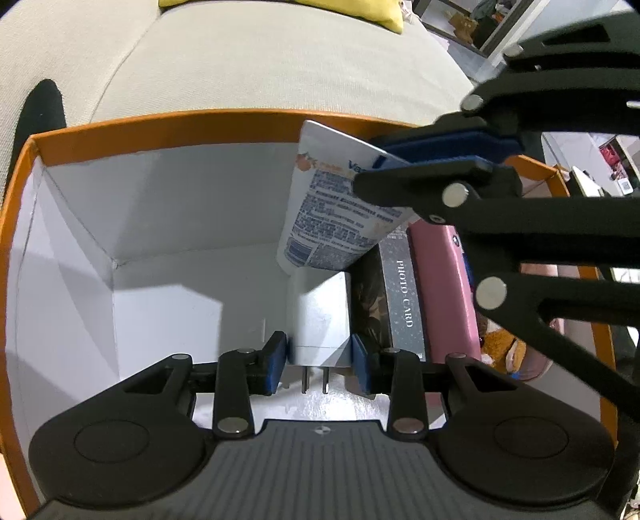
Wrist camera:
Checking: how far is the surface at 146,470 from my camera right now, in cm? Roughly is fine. 4 centimeters
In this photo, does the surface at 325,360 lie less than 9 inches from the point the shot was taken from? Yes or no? yes
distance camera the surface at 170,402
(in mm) 62 millimeters
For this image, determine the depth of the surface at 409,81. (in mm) 359 millimeters
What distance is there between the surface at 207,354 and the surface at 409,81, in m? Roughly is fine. 0.43 meters
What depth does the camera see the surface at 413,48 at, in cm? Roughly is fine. 43 centimeters
